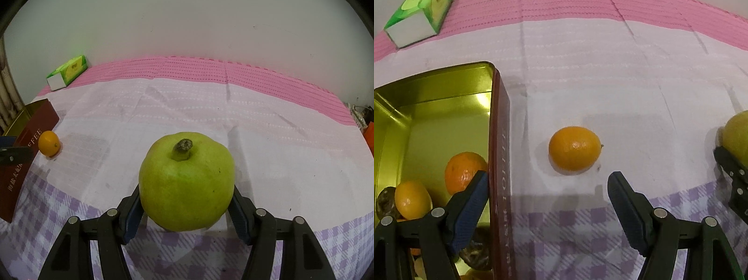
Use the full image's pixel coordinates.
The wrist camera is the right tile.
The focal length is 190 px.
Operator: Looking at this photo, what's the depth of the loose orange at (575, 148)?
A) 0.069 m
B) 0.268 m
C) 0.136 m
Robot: C
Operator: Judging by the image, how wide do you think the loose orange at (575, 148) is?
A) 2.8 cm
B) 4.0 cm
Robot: B
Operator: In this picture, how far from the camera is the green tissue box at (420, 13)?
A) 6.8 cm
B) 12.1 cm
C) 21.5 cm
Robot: C
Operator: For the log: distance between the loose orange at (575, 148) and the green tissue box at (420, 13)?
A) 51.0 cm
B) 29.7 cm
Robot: B
